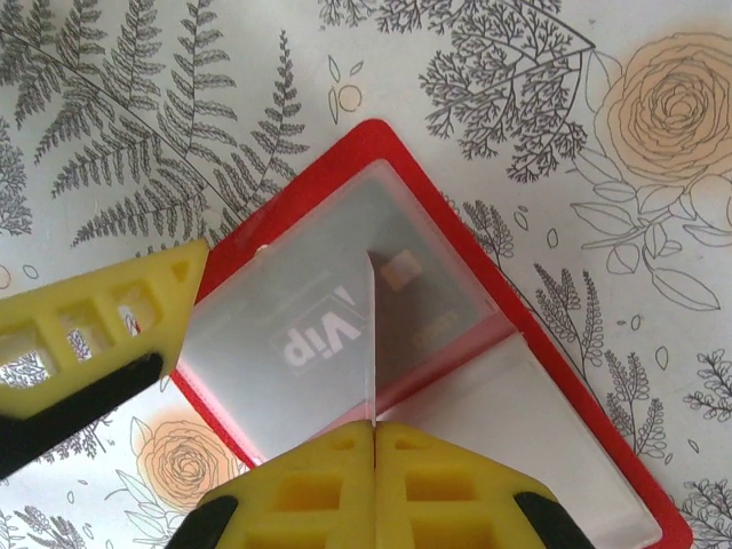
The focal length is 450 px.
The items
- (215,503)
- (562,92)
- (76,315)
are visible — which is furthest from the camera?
(562,92)

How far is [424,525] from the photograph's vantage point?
2.29 inches

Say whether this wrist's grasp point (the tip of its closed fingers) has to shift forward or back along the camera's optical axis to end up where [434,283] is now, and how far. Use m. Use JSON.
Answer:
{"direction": "forward", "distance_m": 0.041}

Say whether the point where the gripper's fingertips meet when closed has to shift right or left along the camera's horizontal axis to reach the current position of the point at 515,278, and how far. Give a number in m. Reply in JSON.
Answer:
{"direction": "right", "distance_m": 0.042}

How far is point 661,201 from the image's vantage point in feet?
0.403

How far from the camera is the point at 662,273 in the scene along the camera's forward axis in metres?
0.126

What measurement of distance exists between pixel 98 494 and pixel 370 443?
152 millimetres

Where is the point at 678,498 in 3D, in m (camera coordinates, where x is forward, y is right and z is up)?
(0.136, 0.095, -0.069)

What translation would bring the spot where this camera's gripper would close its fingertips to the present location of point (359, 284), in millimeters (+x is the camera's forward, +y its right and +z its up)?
(44, -4, 33)

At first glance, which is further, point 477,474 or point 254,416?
point 254,416

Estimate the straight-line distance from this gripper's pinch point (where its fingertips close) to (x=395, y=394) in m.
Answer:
0.049

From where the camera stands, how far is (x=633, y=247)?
0.413ft

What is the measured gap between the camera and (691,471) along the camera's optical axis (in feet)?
0.439

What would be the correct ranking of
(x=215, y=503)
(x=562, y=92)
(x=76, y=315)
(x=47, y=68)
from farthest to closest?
(x=47, y=68)
(x=562, y=92)
(x=76, y=315)
(x=215, y=503)

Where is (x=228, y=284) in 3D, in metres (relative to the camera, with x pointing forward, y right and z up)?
(0.147, -0.046, -0.003)

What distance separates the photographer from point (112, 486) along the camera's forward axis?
6.73 inches

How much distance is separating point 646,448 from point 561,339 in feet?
0.142

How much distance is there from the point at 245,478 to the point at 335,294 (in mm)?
75

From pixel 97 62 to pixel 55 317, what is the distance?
0.105m

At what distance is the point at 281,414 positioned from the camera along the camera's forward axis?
0.151 m

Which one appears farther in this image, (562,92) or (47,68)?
(47,68)

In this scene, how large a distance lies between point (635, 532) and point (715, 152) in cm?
11.3

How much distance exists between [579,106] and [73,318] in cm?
13.2

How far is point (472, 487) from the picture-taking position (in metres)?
0.067

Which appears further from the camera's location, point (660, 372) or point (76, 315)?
point (660, 372)

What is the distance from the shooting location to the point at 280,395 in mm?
150

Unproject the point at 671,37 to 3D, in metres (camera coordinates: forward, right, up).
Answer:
(0.116, 0.079, 0.062)
